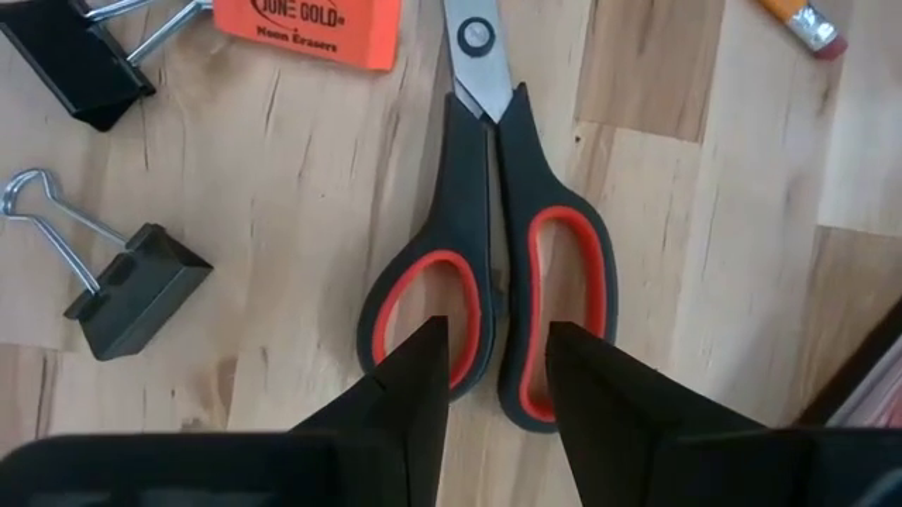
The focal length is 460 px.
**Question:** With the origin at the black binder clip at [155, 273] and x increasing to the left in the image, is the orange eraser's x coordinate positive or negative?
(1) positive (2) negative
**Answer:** (2)

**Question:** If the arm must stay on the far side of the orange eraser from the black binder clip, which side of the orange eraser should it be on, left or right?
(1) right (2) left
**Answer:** (1)

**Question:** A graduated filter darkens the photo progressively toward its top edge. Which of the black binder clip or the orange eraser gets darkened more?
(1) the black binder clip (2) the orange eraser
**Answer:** (2)

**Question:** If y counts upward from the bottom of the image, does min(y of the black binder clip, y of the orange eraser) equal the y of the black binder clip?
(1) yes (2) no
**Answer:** (1)

